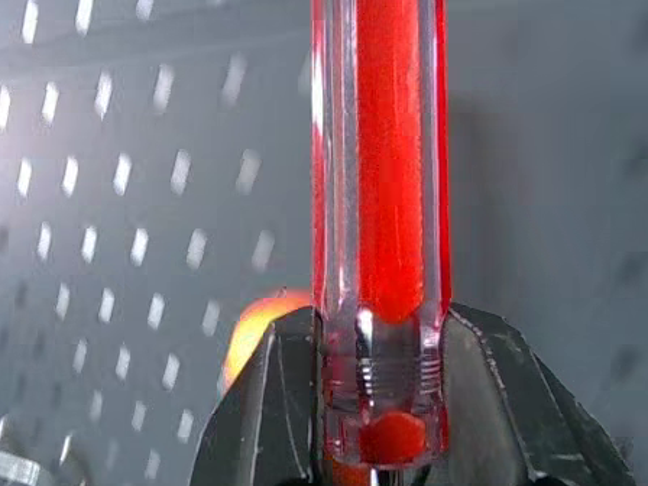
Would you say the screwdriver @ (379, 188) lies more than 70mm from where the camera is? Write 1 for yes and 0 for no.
1
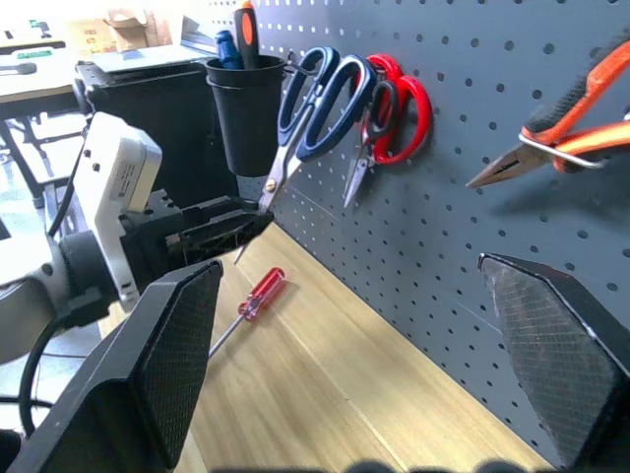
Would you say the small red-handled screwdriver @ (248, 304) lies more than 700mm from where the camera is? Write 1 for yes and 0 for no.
0
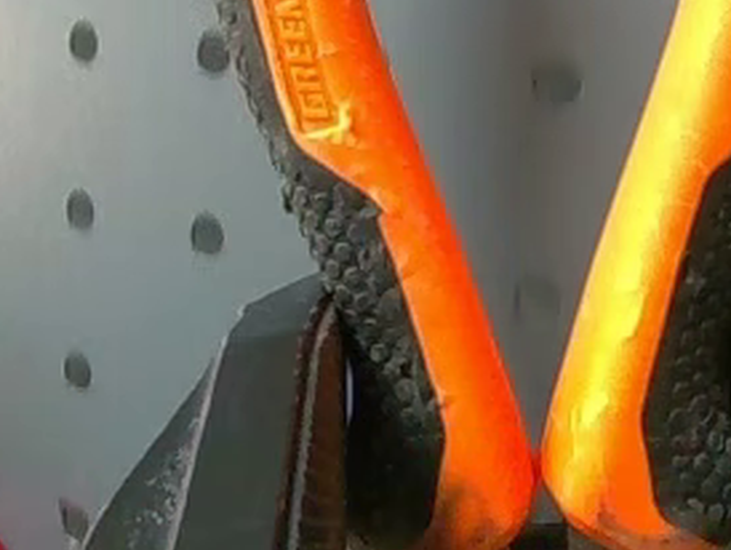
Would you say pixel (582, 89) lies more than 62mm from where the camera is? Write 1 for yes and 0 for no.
1
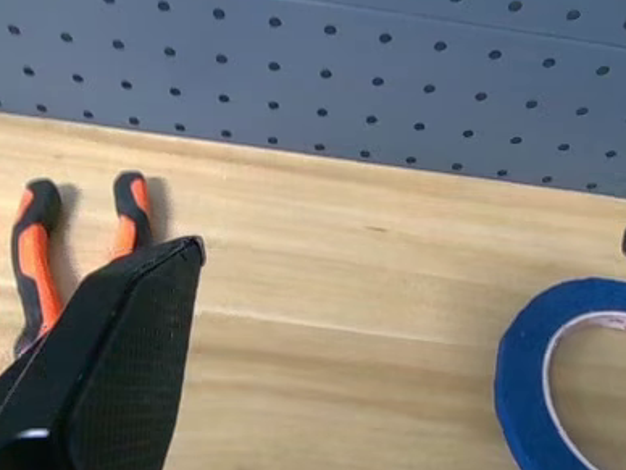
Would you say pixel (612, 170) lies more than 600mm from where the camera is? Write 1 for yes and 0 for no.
0
